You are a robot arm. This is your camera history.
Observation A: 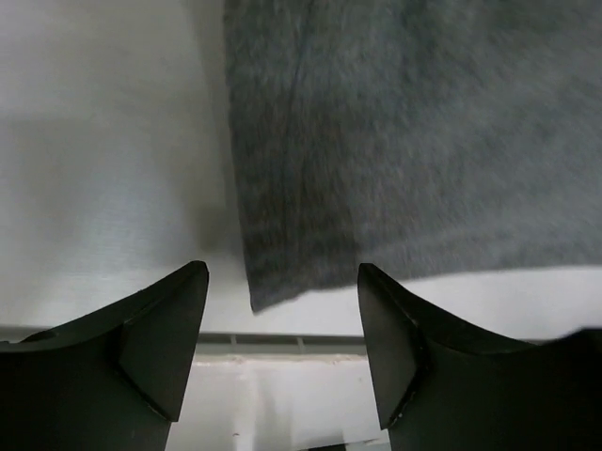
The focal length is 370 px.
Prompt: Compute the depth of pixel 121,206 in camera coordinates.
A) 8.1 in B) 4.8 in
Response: B

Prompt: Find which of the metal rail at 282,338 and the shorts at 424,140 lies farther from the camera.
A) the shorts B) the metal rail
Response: B

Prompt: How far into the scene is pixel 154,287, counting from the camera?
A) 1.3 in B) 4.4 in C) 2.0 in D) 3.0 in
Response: B

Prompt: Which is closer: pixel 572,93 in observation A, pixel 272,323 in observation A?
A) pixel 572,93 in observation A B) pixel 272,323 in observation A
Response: A

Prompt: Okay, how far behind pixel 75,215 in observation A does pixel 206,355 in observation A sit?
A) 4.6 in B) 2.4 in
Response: A

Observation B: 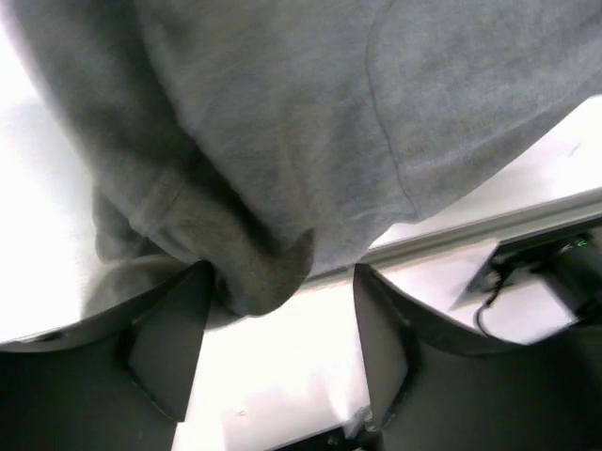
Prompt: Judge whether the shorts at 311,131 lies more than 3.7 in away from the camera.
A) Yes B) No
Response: A

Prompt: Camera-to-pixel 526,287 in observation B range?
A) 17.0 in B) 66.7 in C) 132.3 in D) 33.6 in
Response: A

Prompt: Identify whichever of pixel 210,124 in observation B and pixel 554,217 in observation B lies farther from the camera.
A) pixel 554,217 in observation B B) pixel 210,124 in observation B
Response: A

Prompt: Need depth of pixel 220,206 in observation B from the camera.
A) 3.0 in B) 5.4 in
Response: B

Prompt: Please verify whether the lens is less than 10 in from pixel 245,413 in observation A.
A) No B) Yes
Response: A

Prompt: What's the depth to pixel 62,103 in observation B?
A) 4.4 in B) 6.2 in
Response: A

